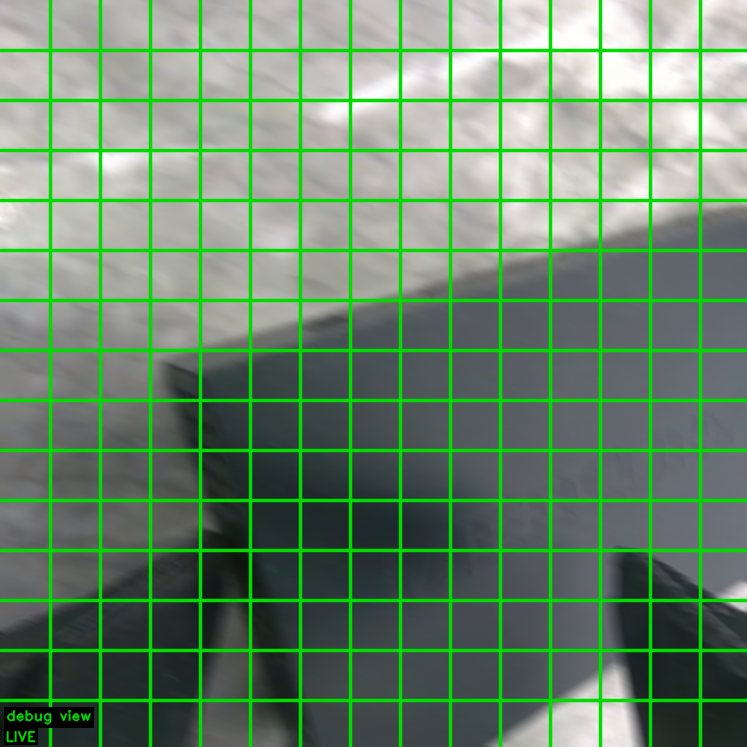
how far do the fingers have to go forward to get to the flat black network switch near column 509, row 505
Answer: 1.5 cm along the approach axis.
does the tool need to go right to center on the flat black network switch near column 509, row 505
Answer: Yes
